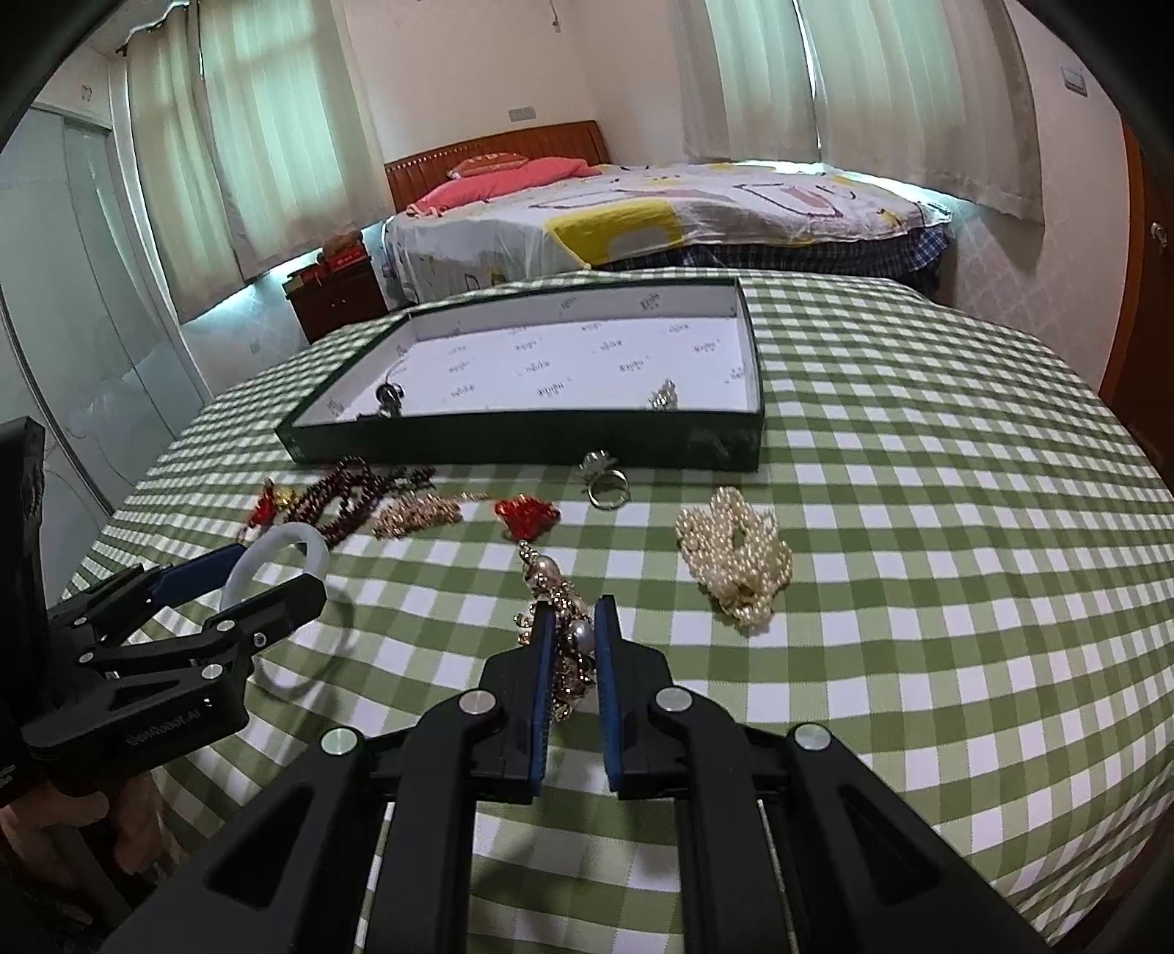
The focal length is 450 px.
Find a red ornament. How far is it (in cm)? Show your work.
Position in the image: (527, 518)
Edges: (514, 497), (541, 533)
Size in the image = √((541 − 514)² + (533 − 497)²) = 45 px
True size ≈ 2.0 cm
Distance = focal length × true size ÷ size in the image = 450 × 2.0 ÷ 45 = 20.0 cm
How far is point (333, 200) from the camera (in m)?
1.731
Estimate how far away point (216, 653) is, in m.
0.100
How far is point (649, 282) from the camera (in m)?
0.345
